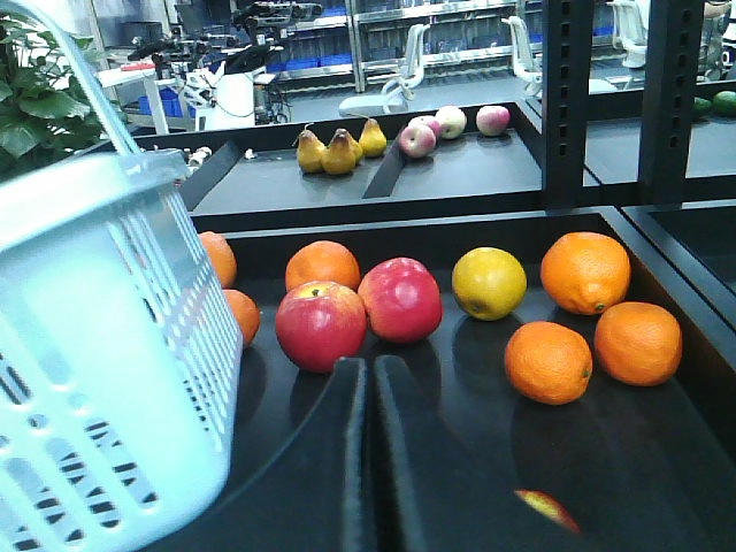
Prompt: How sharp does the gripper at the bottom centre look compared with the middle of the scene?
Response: Blurry and out of focus

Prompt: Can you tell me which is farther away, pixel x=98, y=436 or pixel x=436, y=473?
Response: Pixel x=98, y=436.

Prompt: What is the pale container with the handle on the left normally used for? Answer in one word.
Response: Carrying

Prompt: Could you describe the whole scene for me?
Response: A dark gripper reaches into a black display bin holding red, orange and yellow round fruits, with a pale perforated plastic basket on the left. Behind it, other black bins hold yellow pears and pinkish apples. Further back is a lab-like room with white chairs, metal shelving and some equipment, and a leafy plant stands at the left.

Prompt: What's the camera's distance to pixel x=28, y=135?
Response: 2.073 meters.

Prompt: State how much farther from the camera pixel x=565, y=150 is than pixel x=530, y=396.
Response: 0.250 meters.

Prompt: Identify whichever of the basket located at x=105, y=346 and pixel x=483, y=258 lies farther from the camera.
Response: Pixel x=483, y=258.

